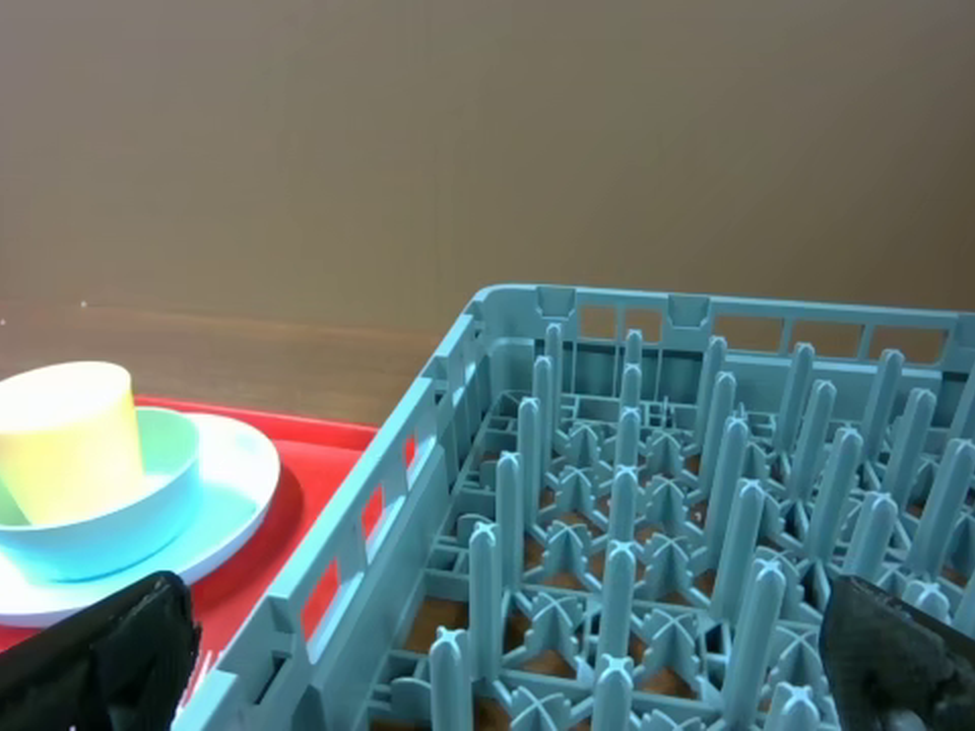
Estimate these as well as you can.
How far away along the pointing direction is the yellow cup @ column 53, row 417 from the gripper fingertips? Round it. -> 21 cm
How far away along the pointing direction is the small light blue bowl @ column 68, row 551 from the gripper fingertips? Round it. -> 18 cm
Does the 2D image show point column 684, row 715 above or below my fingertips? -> below
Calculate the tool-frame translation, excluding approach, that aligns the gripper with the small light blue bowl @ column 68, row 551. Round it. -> 21 cm left, 14 cm down
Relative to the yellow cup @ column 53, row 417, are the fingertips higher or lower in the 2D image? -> lower
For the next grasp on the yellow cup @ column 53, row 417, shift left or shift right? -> left
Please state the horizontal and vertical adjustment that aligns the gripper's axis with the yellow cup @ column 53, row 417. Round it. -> 23 cm left, 9 cm down
